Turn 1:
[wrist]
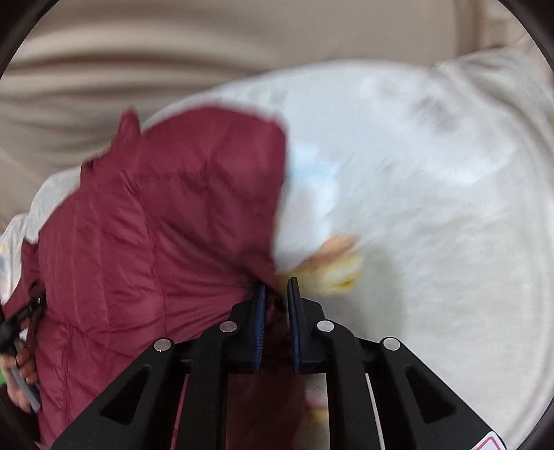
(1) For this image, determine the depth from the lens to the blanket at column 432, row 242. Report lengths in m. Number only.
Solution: 0.110
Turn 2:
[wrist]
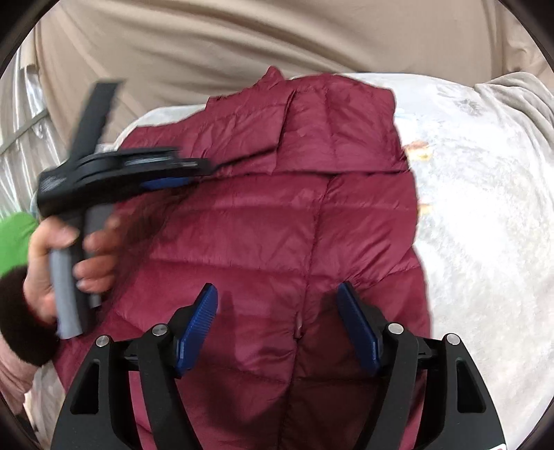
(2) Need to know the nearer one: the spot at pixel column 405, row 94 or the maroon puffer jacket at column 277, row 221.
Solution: maroon puffer jacket at column 277, row 221
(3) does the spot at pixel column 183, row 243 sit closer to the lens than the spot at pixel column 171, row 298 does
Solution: No
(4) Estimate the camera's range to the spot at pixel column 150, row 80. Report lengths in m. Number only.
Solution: 0.388
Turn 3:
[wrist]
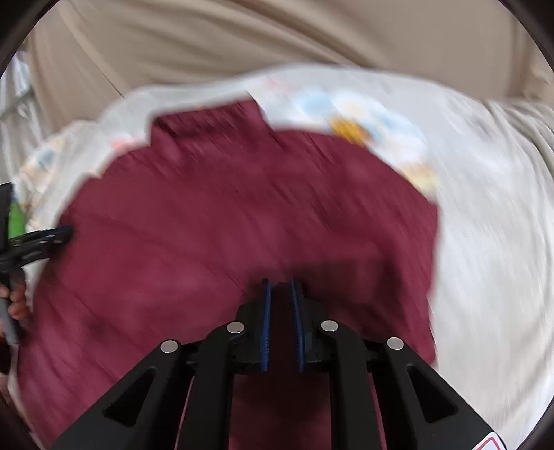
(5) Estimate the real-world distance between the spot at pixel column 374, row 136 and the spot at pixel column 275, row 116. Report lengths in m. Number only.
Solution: 0.127
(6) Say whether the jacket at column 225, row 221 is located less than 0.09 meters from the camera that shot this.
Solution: No
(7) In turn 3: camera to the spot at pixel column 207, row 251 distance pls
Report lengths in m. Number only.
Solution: 0.135
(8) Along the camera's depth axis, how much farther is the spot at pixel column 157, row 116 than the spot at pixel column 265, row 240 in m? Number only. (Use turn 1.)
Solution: 0.125
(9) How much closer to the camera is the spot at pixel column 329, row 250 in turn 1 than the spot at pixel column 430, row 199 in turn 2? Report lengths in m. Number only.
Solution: 0.029
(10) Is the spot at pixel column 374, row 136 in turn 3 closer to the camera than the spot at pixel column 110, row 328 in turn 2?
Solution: No
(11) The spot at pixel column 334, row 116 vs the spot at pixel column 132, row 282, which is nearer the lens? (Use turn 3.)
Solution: spot at pixel column 132, row 282
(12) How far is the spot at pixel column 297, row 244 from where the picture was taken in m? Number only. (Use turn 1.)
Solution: 0.132
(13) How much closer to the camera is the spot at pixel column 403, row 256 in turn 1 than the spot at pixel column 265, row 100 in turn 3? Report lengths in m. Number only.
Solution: 0.154
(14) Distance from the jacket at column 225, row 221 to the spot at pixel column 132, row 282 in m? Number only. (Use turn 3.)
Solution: 0.082
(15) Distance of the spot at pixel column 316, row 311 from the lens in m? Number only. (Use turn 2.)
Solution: 0.113
